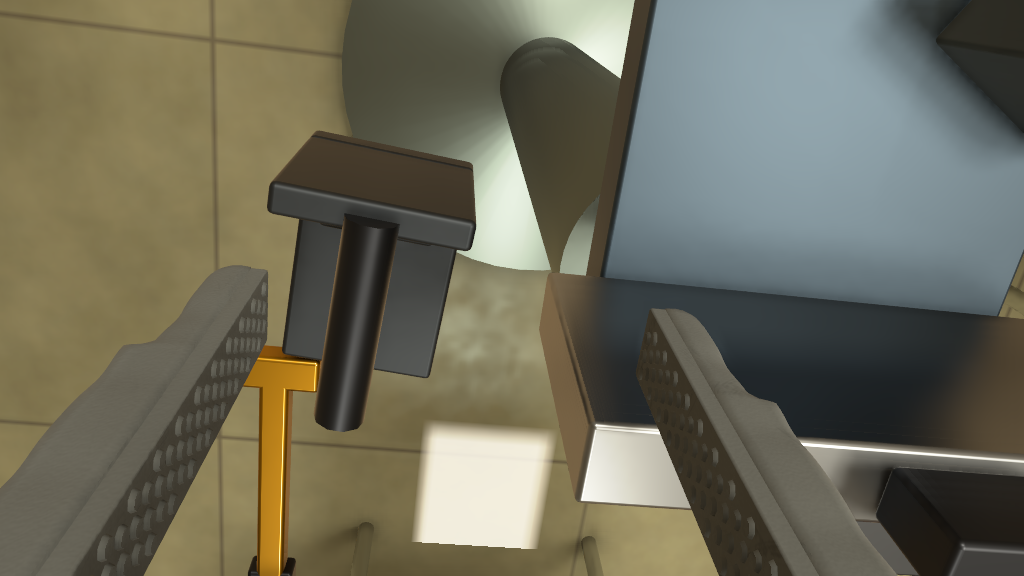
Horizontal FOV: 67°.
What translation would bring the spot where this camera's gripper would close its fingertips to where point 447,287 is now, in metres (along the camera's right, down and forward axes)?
(-0.014, -0.008, 0.133)

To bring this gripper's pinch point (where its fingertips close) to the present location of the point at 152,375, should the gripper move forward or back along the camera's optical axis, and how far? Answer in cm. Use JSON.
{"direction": "back", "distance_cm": 5.2}

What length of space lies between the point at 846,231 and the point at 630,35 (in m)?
0.11

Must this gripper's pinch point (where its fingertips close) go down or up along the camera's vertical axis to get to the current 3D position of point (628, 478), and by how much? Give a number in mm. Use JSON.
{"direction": "down", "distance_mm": 41}

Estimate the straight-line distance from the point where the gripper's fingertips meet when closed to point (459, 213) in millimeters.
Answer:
68

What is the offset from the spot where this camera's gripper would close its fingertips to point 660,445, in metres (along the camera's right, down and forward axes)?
(0.048, 0.032, 0.025)

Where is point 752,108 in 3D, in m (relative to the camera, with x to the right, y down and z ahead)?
(0.082, -0.061, 0.264)

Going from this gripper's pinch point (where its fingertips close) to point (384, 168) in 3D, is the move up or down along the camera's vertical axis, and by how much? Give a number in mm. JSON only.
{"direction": "up", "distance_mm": 47}

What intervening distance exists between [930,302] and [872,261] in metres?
0.03

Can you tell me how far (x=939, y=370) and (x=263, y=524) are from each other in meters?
0.27

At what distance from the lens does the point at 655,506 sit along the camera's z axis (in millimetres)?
200

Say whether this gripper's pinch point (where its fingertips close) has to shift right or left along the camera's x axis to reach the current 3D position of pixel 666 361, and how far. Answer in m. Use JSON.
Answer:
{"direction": "right", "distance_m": 0.042}

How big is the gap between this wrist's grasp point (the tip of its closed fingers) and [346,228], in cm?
6.6

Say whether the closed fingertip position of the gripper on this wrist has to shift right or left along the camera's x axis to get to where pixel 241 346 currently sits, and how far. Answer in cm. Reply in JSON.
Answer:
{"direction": "left", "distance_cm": 3.8}

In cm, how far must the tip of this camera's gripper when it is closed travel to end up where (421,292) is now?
13.5

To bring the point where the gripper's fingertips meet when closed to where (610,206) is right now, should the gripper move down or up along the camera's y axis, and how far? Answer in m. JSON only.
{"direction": "up", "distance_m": 0.037}

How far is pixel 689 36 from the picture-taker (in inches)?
9.98

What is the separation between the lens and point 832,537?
101 mm

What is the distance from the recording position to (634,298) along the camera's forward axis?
26.8 centimetres

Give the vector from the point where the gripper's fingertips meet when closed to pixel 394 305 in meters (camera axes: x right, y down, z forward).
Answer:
(-0.035, -0.001, 0.134)
